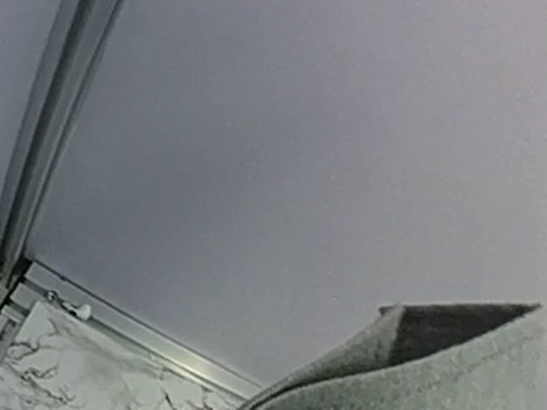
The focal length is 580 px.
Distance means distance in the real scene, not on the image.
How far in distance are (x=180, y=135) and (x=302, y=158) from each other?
87mm

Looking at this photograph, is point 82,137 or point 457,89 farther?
point 82,137

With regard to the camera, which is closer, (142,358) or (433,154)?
(433,154)

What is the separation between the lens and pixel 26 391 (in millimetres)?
467

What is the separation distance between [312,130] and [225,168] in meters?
0.074

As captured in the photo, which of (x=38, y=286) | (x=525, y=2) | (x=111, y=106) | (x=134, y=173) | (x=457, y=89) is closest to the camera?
(x=525, y=2)

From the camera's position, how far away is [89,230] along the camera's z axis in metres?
0.498

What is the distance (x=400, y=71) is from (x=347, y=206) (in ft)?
0.374

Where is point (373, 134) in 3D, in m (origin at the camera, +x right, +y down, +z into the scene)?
(0.065, -0.045, 0.372)

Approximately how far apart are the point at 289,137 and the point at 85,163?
0.557 feet

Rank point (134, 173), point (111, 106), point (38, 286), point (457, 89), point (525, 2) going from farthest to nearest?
point (38, 286)
point (134, 173)
point (111, 106)
point (457, 89)
point (525, 2)

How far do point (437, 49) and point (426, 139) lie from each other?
0.063 meters

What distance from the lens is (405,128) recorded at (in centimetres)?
36.5

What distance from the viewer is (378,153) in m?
0.381

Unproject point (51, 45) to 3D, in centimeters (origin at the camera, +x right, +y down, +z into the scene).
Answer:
(-14.5, -10.3, 35.1)

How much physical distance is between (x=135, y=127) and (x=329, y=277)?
0.193 metres

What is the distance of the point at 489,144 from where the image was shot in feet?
1.176

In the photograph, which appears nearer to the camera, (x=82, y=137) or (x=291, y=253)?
(x=82, y=137)

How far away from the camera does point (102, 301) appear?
0.562 meters

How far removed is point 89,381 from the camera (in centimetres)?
50.5

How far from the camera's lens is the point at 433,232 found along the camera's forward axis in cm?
41.6

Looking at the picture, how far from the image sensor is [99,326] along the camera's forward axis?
545 mm

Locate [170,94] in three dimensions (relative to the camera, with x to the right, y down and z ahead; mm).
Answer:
(-69, -75, 385)
